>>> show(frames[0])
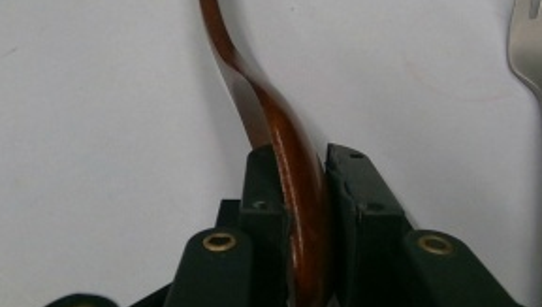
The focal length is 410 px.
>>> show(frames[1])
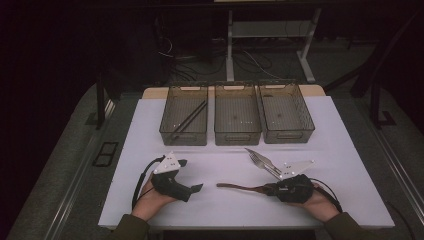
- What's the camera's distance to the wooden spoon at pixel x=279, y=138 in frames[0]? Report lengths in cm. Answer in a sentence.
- The wooden spoon at pixel x=279, y=138 in frames[0] sits about 8.8 centimeters away.
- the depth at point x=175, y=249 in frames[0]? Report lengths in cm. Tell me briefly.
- Depth: 11.1 centimeters.
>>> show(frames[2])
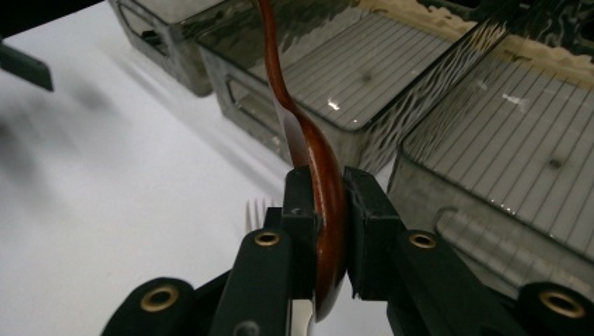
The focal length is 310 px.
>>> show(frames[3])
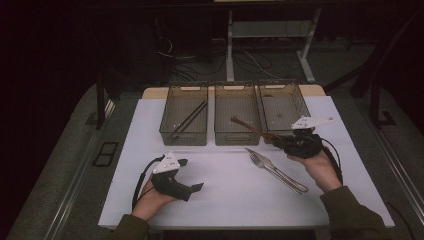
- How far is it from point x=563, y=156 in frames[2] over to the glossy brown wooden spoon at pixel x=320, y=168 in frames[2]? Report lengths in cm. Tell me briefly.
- Just about 24.7 centimeters.
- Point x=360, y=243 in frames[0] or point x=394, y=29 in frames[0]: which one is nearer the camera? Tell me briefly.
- Going with point x=360, y=243 in frames[0].
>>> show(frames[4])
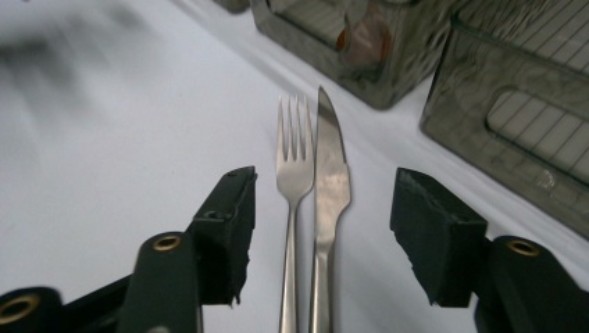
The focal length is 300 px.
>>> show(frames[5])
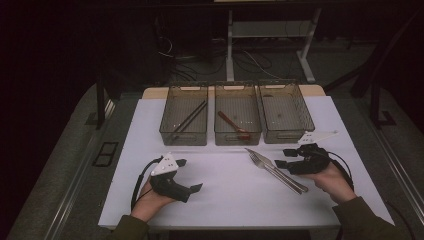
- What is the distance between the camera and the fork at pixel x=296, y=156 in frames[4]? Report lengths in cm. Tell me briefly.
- Around 19.4 centimeters.
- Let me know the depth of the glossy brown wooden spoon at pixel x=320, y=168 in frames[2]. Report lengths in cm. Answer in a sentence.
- I'd say 8.6 centimeters.
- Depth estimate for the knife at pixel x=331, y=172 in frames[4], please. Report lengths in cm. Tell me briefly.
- Depth: 18.4 centimeters.
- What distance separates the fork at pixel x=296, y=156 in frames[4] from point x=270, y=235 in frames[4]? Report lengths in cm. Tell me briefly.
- approx 5.4 centimeters
